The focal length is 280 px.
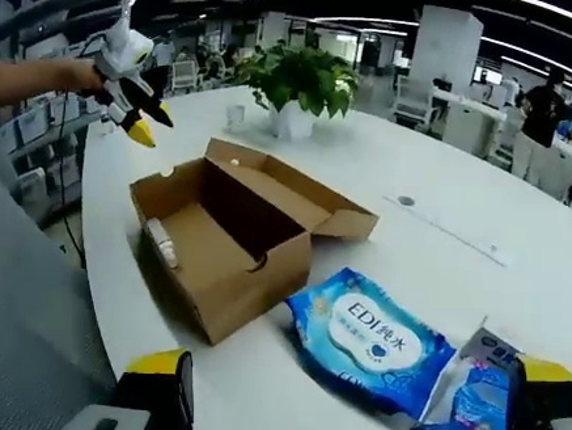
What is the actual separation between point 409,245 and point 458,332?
0.179 meters

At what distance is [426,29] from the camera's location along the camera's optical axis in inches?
159.78

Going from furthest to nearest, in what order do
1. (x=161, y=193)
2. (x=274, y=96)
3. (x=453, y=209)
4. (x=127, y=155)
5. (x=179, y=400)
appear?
(x=127, y=155) > (x=274, y=96) > (x=453, y=209) > (x=161, y=193) > (x=179, y=400)

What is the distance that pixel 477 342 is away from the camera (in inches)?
8.87

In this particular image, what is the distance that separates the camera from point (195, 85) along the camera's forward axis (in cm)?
453.9

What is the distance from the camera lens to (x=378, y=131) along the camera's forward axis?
3.232 feet

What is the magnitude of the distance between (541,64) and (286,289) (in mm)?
6851

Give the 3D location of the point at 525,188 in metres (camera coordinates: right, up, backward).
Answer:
(0.788, 0.105, -0.671)

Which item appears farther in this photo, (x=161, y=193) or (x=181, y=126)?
(x=181, y=126)

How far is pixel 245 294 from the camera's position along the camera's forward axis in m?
0.281

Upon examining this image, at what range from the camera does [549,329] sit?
0.249m

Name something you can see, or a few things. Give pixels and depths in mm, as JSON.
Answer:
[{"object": "white strip", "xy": [449, 235], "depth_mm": 453}, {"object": "blue wet-wipe pack", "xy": [371, 344], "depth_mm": 246}, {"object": "small white carton", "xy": [491, 350], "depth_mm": 211}, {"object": "box", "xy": [233, 247], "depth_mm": 420}]

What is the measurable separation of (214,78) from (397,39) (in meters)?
3.867

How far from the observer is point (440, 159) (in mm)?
789

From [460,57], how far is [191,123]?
5.236 metres

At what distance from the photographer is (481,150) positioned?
2650 mm

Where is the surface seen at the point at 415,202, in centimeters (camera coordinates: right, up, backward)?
(27.6, 2.9, -54.9)

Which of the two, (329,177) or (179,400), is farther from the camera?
(329,177)
